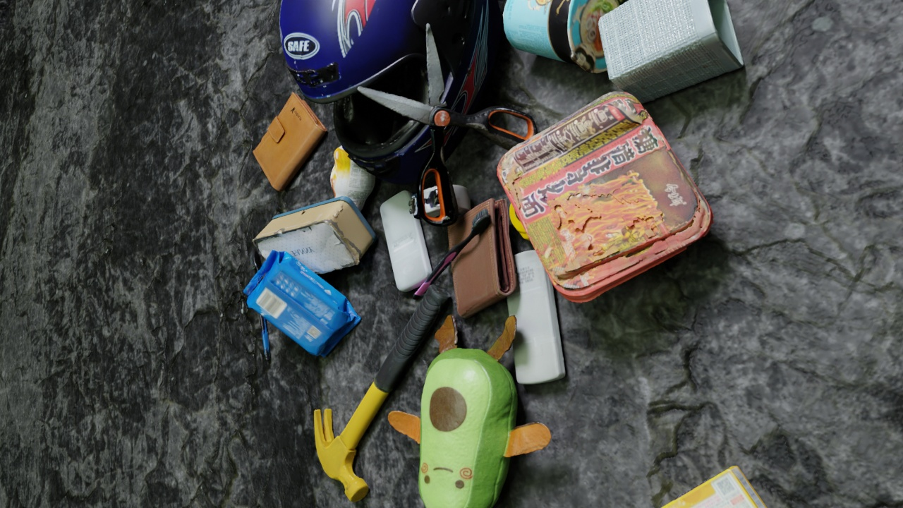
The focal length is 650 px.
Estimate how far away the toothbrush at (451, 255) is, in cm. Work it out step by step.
Edge pixels: (488, 211), (419, 297)
Actual size parallel to the image plane ~ 13.5 cm
Size in pixels = sqrt((488 - 419)**2 + (297 - 211)**2) = 110 px
Depth = focal length * actual size / size in pixels = 650 * 13.5 / 110 = 79.8 cm
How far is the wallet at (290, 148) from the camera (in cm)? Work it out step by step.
Edge pixels: (312, 110), (264, 174)
Actual size parallel to the image plane ~ 13.1 cm
Size in pixels = sqrt((312 - 264)**2 + (174 - 110)**2) = 80 px
Depth = focal length * actual size / size in pixels = 650 * 13.1 / 80 = 106.4 cm
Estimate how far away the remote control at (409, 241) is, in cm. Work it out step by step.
Edge pixels: (394, 194), (417, 288)
Actual size parallel to the image plane ~ 12.9 cm
Size in pixels = sqrt((417 - 394)**2 + (288 - 194)**2) = 97 px
Depth = focal length * actual size / size in pixels = 650 * 12.9 / 97 = 86.4 cm
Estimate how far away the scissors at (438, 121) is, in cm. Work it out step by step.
Edge pixels: (425, 31), (535, 134)
Actual size parallel to the image plane ~ 17.1 cm
Size in pixels = sqrt((535 - 425)**2 + (134 - 31)**2) = 151 px
Depth = focal length * actual size / size in pixels = 650 * 17.1 / 151 = 73.6 cm
